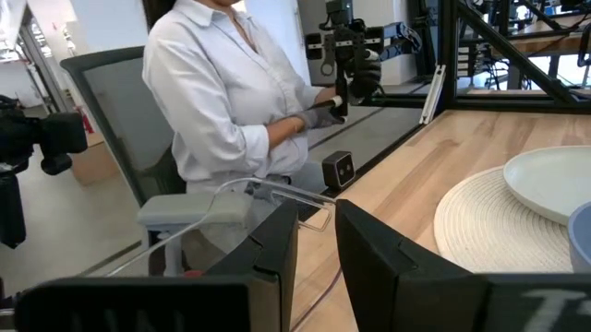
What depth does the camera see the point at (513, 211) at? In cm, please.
It's roughly 35.9 cm from the lens.
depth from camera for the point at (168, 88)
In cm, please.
The depth is 57.2 cm.
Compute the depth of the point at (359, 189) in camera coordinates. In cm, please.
Somewhere near 48.6 cm.
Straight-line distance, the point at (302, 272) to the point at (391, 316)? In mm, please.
296 mm
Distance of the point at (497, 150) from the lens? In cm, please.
51.5 cm from the camera.
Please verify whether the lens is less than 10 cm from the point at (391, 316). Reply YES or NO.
YES
